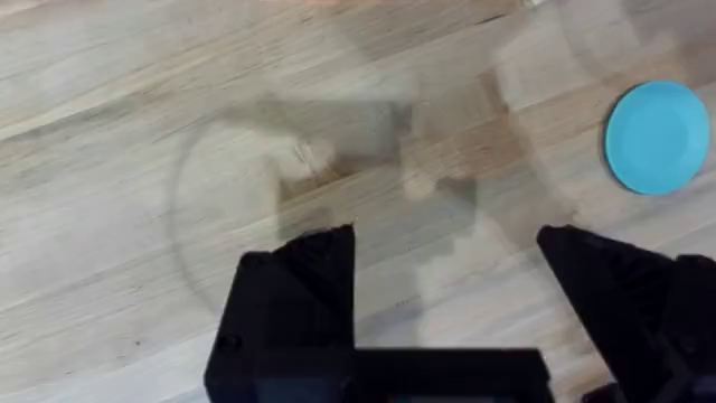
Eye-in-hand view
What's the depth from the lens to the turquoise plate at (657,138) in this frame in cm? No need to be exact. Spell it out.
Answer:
Forty-one centimetres.
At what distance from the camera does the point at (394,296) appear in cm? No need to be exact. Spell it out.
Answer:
Forty-one centimetres.
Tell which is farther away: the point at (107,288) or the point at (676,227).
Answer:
The point at (676,227).
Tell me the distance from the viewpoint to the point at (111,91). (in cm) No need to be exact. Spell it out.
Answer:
Thirty-six centimetres.
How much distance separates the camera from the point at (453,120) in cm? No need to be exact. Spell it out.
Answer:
Thirty-nine centimetres.
